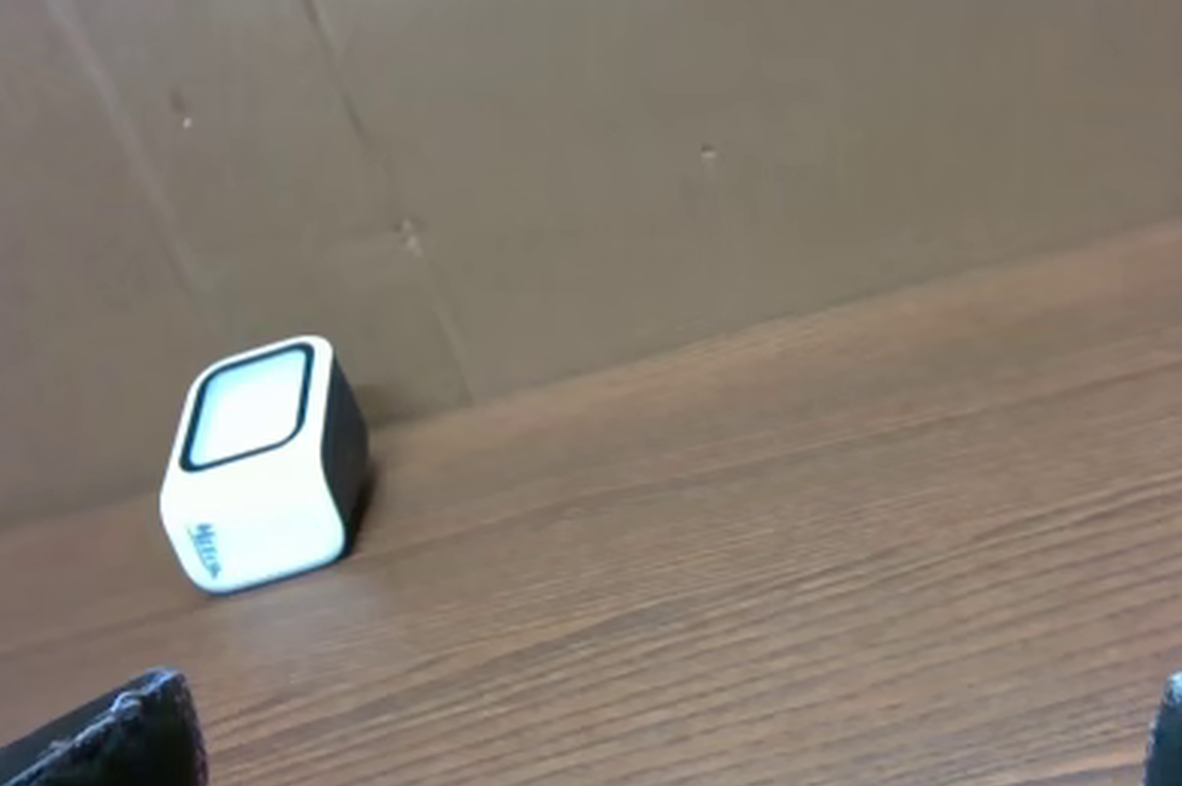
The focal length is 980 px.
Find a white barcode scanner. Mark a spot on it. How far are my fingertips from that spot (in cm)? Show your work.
Where the fingertips would meet: at (665, 727), depth ≈ 9.5 cm
White barcode scanner: at (264, 494), depth ≈ 50.4 cm
Ahead = object depth - fingertip depth = 50.4 - 9.5 = 40.9 cm
Right of the fingertips ≈ -20.8 cm
Down from the fingertips ≈ 3.1 cm
Straight-line distance = √(ahead² + right² + down²) = √(40.9² + (-20.8)² + 3.1²) = 46.0 cm
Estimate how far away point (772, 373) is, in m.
0.577
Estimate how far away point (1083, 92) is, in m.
0.588
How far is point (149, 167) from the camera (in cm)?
60.7
